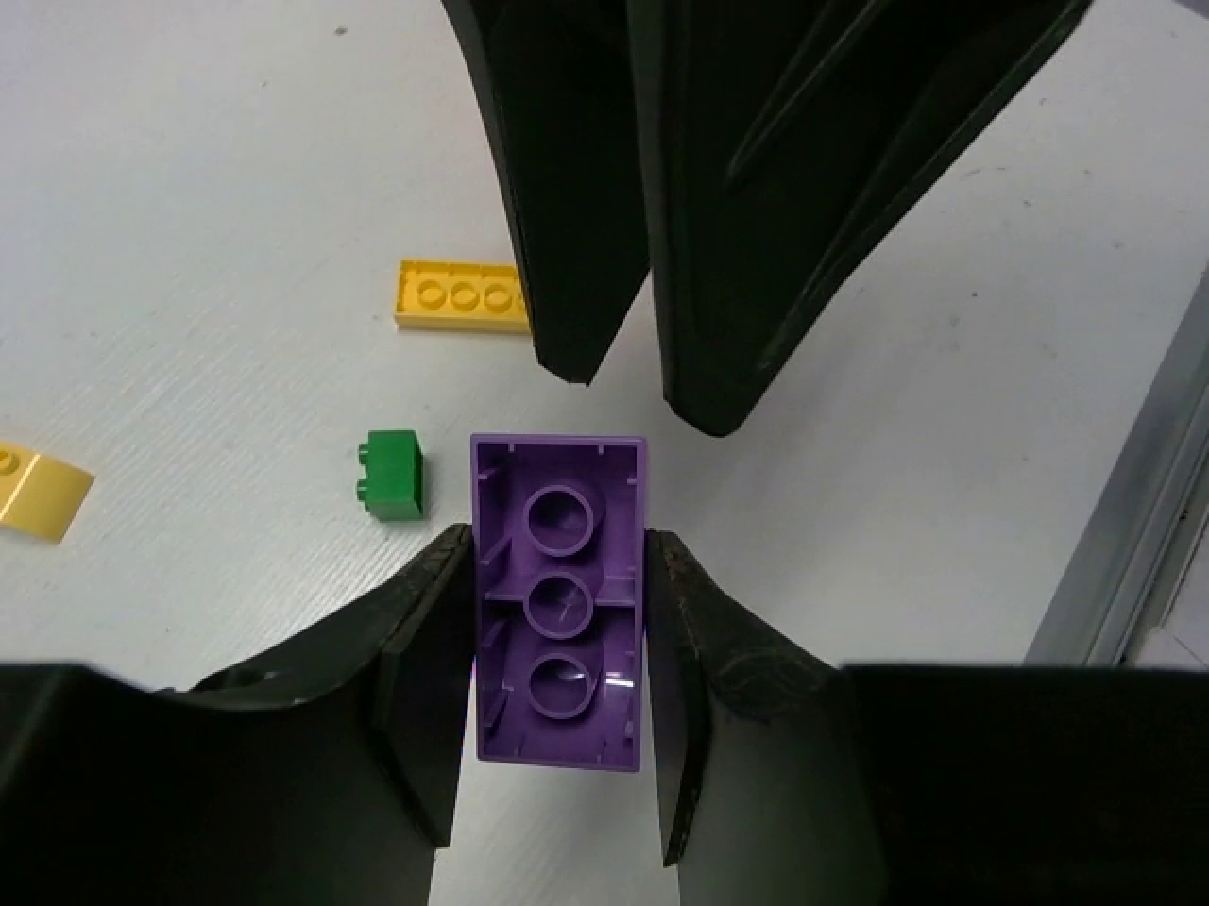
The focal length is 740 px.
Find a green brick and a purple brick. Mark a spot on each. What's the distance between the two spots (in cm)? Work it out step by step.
Green brick: pixel (393, 474), depth ≈ 30.4 cm
Purple brick: pixel (558, 623), depth ≈ 13.4 cm
Gap in the image plane ≈ 7.8 cm
Depth gap = 30.4 - 13.4 = 17.0 cm
Straight-line distance = √(gap in the image plane² + depth gap²) = √(7.8² + 17.0²) = 18.7 cm
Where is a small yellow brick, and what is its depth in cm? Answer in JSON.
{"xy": [38, 495], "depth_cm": 30.5}
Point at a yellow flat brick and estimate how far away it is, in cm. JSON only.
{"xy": [459, 297], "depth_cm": 36.2}
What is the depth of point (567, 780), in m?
0.30
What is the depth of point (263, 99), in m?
0.40
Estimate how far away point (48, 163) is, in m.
0.37
